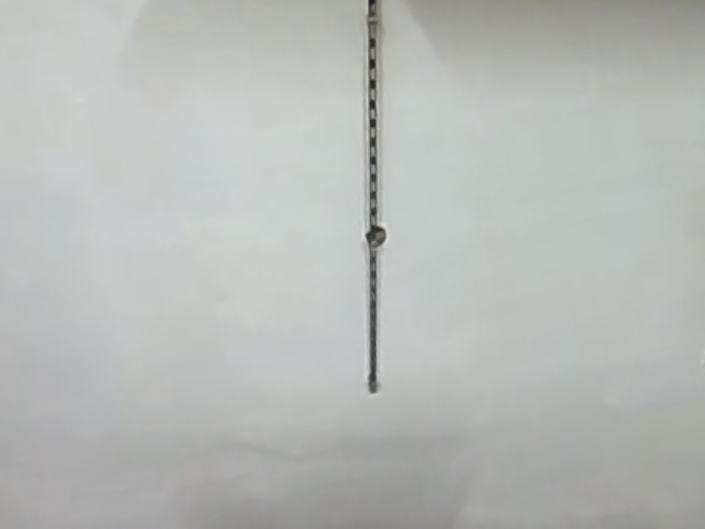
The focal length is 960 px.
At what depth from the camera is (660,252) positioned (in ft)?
4.211

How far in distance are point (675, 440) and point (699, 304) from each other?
0.914 ft

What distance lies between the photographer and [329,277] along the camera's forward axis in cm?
127.0

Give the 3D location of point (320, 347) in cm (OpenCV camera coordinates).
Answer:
(-4.2, 11.5, 136.6)

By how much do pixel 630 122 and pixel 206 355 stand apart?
0.678 m

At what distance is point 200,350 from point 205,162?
1.163 ft

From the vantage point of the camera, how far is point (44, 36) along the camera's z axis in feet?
3.336

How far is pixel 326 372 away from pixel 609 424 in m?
0.452

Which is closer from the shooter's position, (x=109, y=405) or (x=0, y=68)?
(x=0, y=68)

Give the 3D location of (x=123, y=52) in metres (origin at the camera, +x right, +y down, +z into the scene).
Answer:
(-0.236, -0.222, 1.030)

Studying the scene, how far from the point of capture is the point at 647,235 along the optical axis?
127.2 cm

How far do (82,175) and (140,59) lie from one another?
0.657ft

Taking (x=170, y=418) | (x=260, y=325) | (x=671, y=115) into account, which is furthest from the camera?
(x=170, y=418)

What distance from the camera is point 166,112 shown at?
1093 mm

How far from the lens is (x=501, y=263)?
1.327 metres

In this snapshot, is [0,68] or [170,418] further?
[170,418]

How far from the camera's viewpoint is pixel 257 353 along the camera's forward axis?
1.403 metres

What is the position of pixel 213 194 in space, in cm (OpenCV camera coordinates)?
(-16.7, -8.6, 119.7)

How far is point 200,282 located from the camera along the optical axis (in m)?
1.316

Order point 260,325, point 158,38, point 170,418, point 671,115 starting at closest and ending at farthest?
point 158,38
point 671,115
point 260,325
point 170,418

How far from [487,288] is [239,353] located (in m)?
0.365

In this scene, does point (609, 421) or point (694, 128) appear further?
point (609, 421)

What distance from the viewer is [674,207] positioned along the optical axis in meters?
1.237
